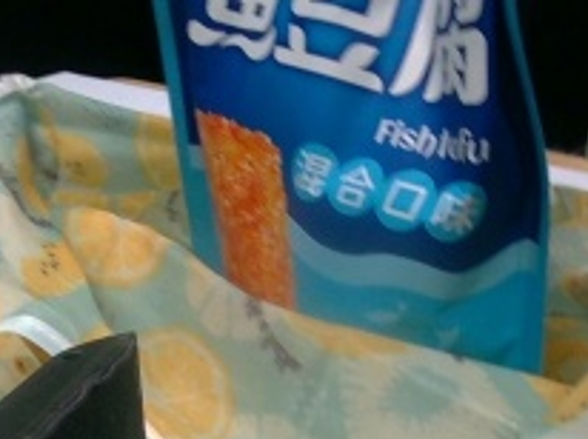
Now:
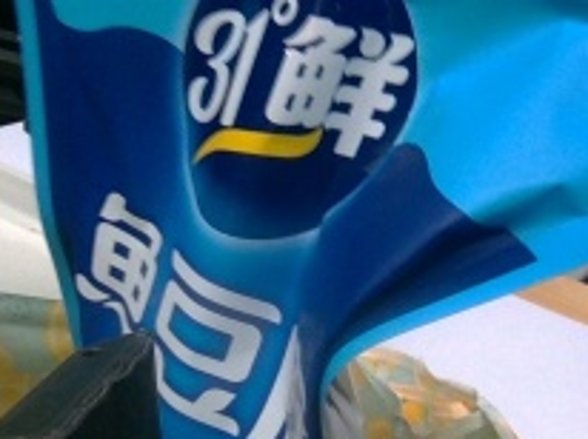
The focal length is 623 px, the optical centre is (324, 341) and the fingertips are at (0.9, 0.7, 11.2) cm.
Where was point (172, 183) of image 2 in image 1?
out of view
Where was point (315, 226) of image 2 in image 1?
out of view
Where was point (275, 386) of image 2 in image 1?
[417, 29]
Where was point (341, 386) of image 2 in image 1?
out of view
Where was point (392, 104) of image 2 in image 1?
out of view
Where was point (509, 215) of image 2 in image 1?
out of view
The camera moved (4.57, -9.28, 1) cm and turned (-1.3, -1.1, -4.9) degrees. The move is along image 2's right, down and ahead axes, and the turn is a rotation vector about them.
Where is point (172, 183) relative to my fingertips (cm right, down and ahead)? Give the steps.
Same point in image 1: out of view, so can't triangulate
Estimated depth ≈ 15.4 cm
Right of the camera = (x - centre x) · depth / focal length = (172 - 324) · 15.4 / 623 = -3.8 cm
Down from the camera = (y - centre y) · depth / focal length = (183 - 341) · 15.4 / 623 = -3.9 cm
Offset = (right, down, depth) - fingertips = (-3.8, -3.9, 15.4) - (0.9, 0.7, 11.2) = (-4.7, -4.6, 4.2) cm
Would closing now pinch that exact spot? no
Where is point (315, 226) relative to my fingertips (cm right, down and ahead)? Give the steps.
Same point in image 1: out of view, so can't triangulate
Estimated depth ≈ 13.3 cm
Right of the camera = (x - centre x) · depth / focal length = (315 - 324) · 13.3 / 623 = -0.2 cm
Down from the camera = (y - centre y) · depth / focal length = (226 - 341) · 13.3 / 623 = -2.5 cm
Offset = (right, down, depth) - fingertips = (-0.2, -2.5, 13.3) - (0.9, 0.7, 11.2) = (-1.1, -3.2, 2.1) cm
Would closing now pinch that exact spot? no
